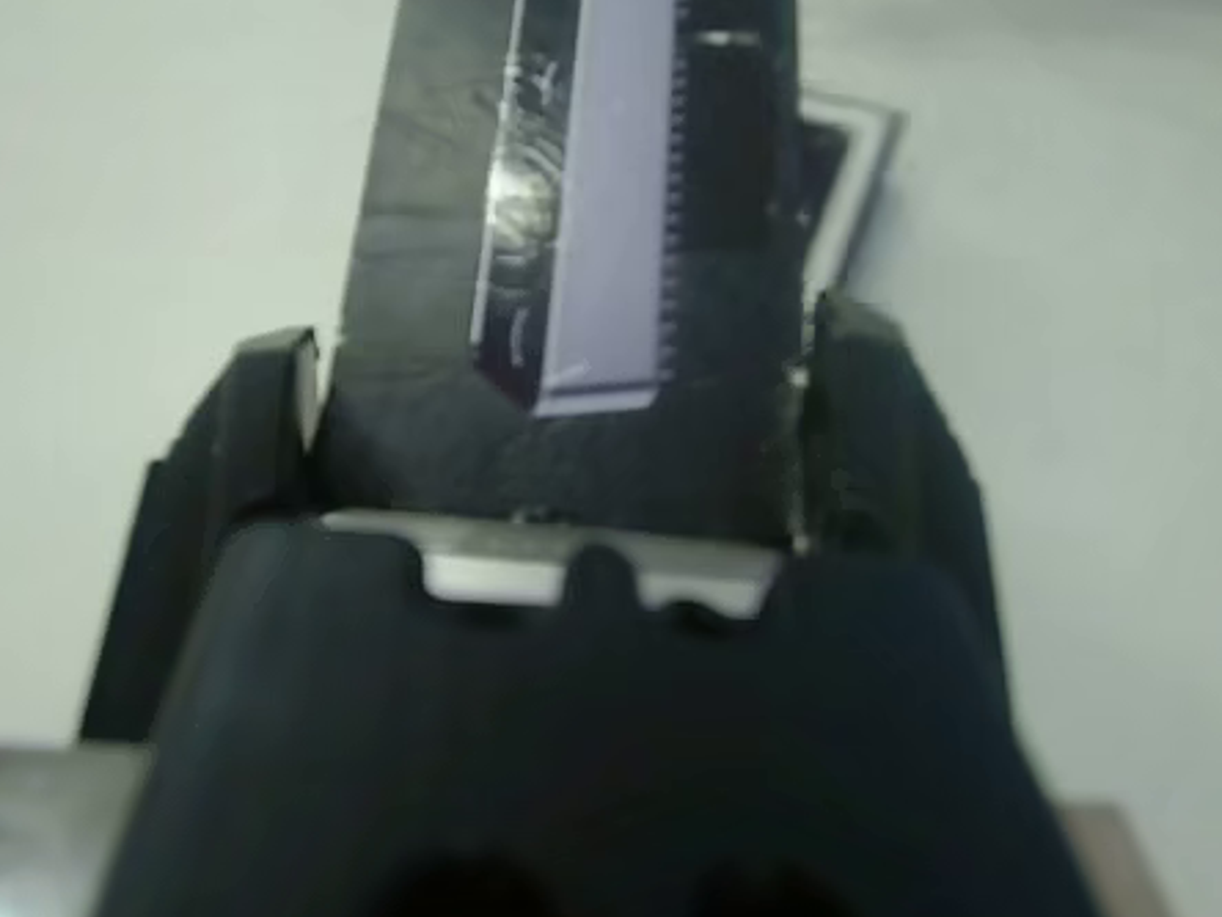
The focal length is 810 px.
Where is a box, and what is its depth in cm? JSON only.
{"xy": [568, 337], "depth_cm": 9.8}
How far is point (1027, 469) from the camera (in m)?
0.20
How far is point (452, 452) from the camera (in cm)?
9.3
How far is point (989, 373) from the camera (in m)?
0.21
